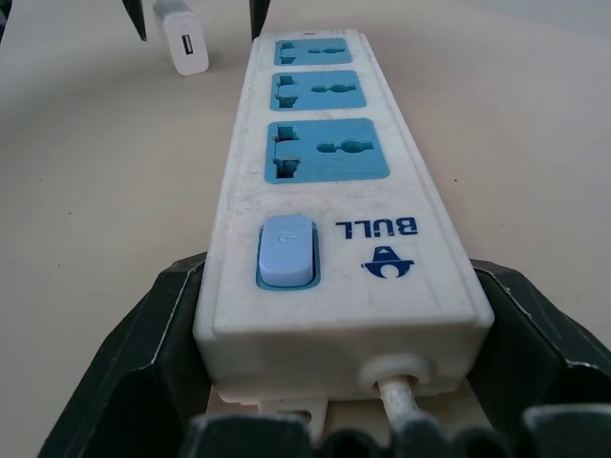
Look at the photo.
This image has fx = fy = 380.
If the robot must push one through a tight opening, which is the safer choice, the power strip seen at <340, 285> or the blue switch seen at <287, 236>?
The blue switch
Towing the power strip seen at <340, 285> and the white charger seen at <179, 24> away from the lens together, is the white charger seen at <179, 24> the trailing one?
No
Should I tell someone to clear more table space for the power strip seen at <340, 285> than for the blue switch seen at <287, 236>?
Yes
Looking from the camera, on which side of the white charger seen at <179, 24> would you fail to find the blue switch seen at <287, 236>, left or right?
Left
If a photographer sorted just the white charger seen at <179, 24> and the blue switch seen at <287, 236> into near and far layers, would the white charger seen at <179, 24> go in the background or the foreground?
The background
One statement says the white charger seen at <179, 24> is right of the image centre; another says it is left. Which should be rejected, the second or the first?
The first
